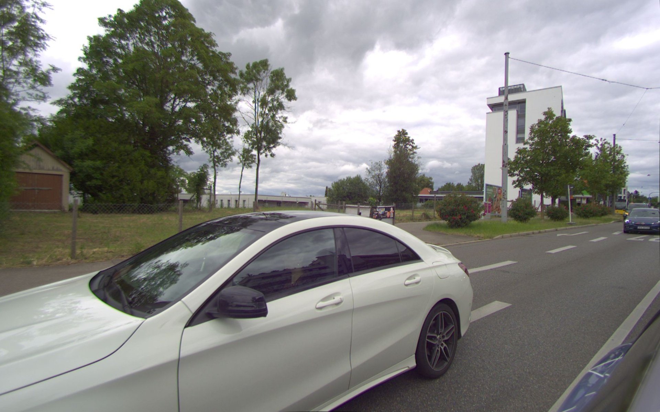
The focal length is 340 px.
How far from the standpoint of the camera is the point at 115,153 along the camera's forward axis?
20983 mm

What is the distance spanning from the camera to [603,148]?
45.3 metres

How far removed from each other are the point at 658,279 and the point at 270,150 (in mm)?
28220

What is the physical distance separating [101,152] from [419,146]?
57.5 metres

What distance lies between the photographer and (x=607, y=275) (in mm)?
7256

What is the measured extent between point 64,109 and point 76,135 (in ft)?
10.5

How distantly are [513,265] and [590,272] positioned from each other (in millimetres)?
1512

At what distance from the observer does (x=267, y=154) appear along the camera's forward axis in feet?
106

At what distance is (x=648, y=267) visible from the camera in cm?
816

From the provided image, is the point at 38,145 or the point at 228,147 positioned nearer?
the point at 38,145

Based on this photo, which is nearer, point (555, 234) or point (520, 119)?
point (555, 234)

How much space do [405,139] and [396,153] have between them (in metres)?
6.31

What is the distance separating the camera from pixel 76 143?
63.9 feet

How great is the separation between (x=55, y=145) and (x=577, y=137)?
112ft

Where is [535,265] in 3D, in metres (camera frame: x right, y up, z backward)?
(5.25, -1.52, -8.55)

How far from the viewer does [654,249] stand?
38.4 ft

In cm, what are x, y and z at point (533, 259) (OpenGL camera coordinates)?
(569, -152, -935)

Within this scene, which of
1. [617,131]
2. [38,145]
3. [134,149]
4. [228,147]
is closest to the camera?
[38,145]

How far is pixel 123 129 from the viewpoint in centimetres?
2235

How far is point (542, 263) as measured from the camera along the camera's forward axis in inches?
344

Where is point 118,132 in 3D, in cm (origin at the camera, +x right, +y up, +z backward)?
(-1320, 427, -2173)

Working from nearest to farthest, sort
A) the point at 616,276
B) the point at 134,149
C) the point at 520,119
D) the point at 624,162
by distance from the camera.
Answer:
1. the point at 616,276
2. the point at 134,149
3. the point at 624,162
4. the point at 520,119

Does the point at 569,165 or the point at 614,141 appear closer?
the point at 569,165
